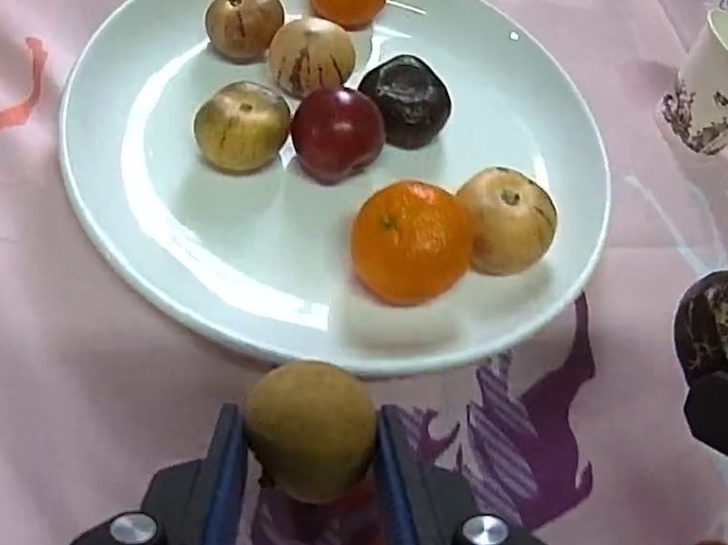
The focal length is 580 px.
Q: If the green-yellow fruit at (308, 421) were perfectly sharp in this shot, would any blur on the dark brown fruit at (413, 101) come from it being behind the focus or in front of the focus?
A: behind the focus
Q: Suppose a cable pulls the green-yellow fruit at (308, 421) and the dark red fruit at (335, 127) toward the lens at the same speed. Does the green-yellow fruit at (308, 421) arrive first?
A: yes
